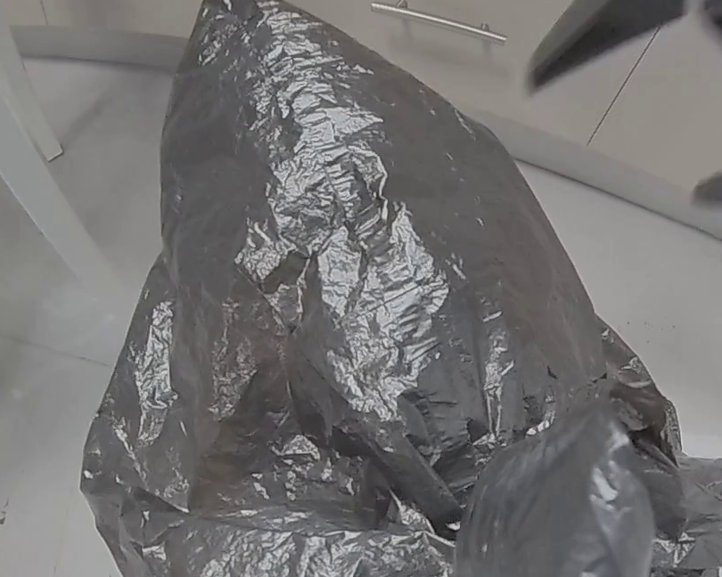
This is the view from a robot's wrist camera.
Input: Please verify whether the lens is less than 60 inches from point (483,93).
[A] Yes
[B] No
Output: A
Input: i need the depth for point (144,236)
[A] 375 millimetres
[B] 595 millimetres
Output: B
